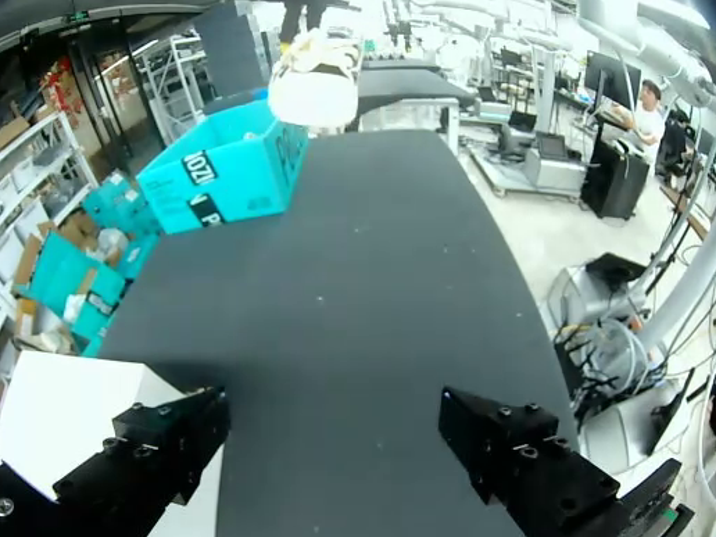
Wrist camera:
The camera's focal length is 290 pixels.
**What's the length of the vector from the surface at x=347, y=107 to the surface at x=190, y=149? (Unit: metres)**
0.58

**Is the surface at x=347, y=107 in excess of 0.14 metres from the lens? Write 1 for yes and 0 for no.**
1

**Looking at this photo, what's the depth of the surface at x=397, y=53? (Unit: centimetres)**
317

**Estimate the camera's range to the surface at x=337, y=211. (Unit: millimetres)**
517

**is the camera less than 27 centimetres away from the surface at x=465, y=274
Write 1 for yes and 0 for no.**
0

